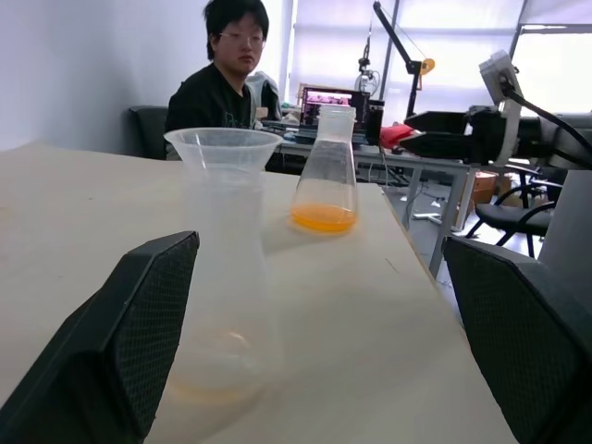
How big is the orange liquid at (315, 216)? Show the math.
Actual size ≈ 8.1 cm
Opposite edges: (292, 213), (354, 222)
Size in pixels = √((354 - 292)² + (222 - 213)²) = 63 px
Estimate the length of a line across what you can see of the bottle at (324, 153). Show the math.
Actual size ≈ 15.4 cm
Opposite edges: (324, 105), (324, 232)
Size in pixels = 232 - 105 = 127 px
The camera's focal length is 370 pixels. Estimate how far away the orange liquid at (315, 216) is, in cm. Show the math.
Depth = focal length · actual size / size in pixels = 370 · 8.1 / 63 = 47.6 cm
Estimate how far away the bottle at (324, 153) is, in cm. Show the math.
Depth = focal length · actual size / size in pixels = 370 · 15.4 / 127 = 44.9 cm
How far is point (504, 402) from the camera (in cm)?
7.4
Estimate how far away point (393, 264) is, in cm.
41.3
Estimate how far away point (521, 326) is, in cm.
6.9
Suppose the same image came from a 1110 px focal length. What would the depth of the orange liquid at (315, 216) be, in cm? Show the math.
Depth = focal length · actual size / size in pixels = 1110 · 8.1 / 63 = 142.7 cm
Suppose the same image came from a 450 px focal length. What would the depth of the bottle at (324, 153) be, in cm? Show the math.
Depth = focal length · actual size / size in pixels = 450 · 15.4 / 127 = 54.6 cm
